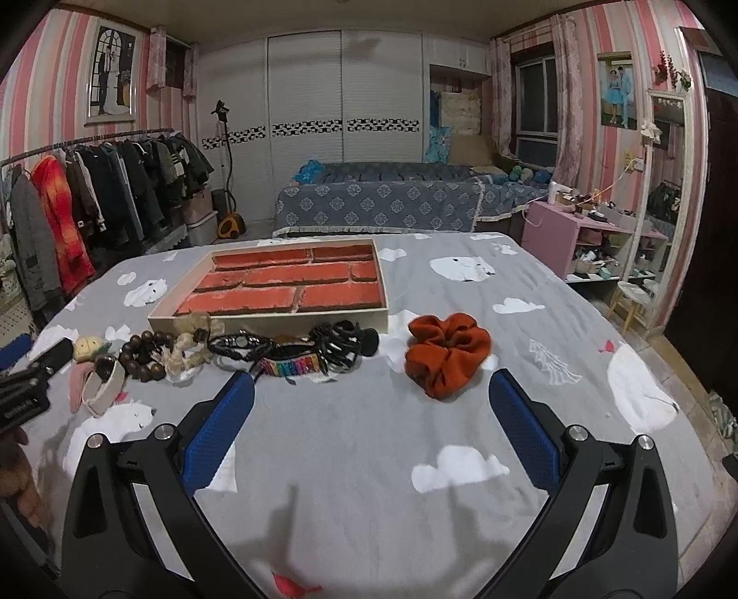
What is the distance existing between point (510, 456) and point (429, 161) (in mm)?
3748

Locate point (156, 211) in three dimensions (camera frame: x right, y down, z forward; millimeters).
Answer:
(-1512, -581, 1554)

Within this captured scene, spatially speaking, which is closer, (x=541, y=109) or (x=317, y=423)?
(x=317, y=423)

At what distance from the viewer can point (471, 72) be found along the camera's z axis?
2.75 metres

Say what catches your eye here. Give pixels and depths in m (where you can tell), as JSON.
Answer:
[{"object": "pink side table", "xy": [580, 240], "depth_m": 1.438}, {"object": "shallow tray", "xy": [271, 320], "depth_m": 0.315}, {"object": "orange scrunchie", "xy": [445, 353], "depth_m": 0.246}, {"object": "brown bead bracelet", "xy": [143, 355]}, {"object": "blue sofa", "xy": [383, 202], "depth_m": 1.637}, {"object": "grey bedspread", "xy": [369, 460], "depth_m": 0.190}]

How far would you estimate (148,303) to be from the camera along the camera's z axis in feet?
1.33

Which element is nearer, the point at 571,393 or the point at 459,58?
the point at 571,393

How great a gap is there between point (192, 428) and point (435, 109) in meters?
4.02

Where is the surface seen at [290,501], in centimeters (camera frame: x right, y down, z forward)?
(-5.6, 14.9, 15.8)

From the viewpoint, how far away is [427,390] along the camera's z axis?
24.7 cm

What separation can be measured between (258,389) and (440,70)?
4100 millimetres

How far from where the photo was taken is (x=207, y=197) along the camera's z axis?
2.77 meters

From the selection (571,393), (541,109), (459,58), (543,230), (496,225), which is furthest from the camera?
(459,58)

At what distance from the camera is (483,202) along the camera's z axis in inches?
66.41

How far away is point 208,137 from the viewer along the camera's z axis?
2884mm

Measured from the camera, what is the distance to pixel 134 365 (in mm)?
247

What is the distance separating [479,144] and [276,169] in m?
2.67

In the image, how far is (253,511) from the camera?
0.480 feet
